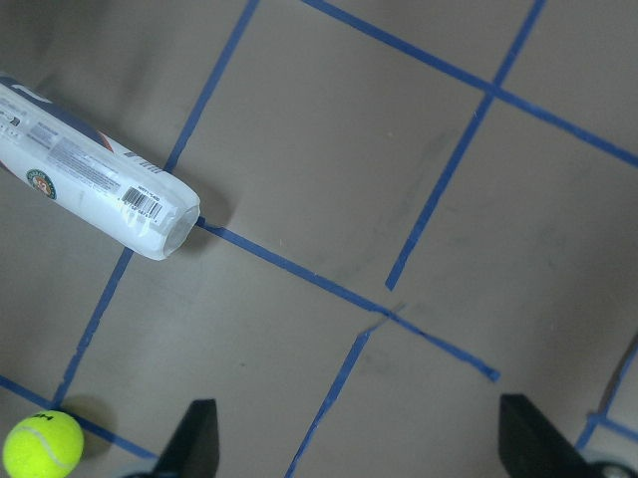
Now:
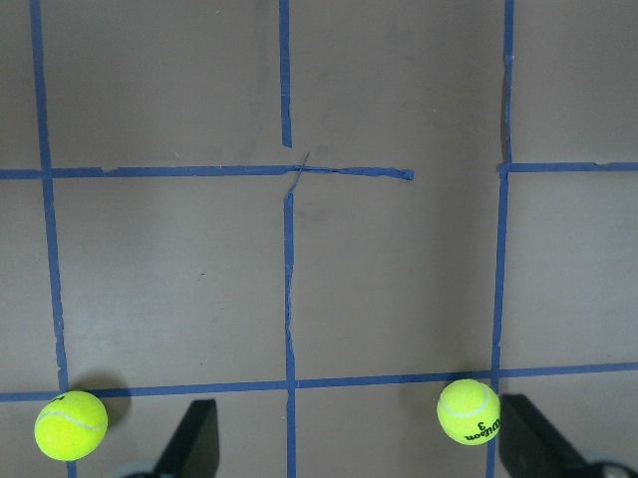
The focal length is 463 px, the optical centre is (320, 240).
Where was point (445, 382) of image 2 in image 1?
out of view
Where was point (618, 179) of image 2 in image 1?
out of view
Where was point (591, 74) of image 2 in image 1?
out of view
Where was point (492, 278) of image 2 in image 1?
hidden
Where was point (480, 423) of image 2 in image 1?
out of view
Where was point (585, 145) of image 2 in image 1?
out of view
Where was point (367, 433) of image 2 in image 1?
out of view
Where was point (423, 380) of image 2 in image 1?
out of view
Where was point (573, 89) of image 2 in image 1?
out of view
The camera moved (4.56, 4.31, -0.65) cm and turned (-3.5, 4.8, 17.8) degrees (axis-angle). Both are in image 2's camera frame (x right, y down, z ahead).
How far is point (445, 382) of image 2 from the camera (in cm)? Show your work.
Same point in image 1: out of view, so can't triangulate
Estimated depth ≈ 54.3 cm
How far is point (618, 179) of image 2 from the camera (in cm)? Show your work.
Same point in image 1: out of view, so can't triangulate
Estimated depth ≈ 52.5 cm
